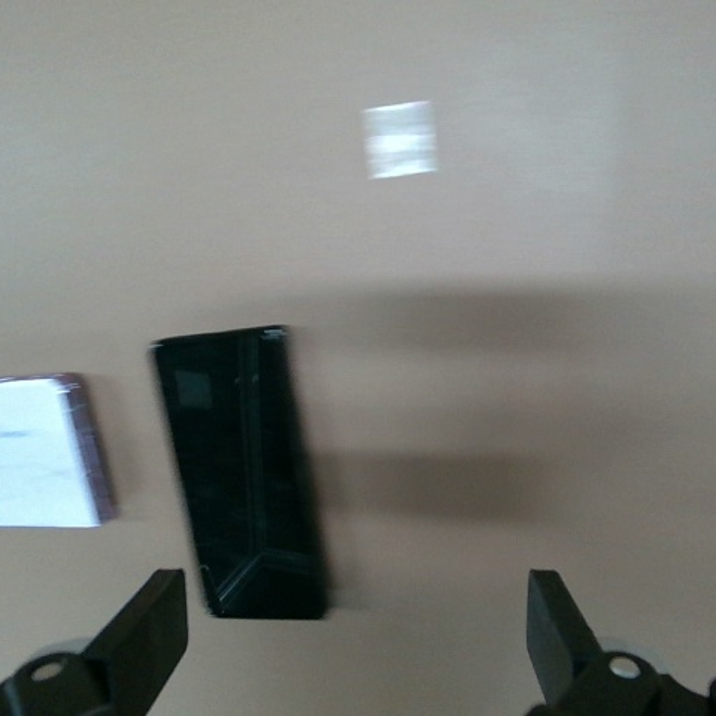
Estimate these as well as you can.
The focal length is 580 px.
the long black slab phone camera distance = 0.294 meters.
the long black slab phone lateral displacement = Left by 0.067 meters.
